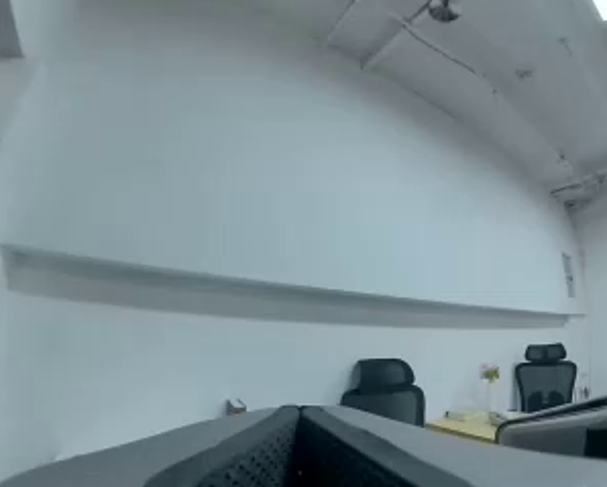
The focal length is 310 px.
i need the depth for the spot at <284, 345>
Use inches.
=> Around 54.2 inches.
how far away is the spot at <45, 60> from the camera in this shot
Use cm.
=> Around 92.3 centimeters.
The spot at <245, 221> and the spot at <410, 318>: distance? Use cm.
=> Around 117.8 centimeters.
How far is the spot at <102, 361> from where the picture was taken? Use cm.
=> Around 99.8 centimeters.
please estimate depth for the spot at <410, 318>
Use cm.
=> Around 179.8 centimeters.
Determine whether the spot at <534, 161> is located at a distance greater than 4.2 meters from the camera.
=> No.
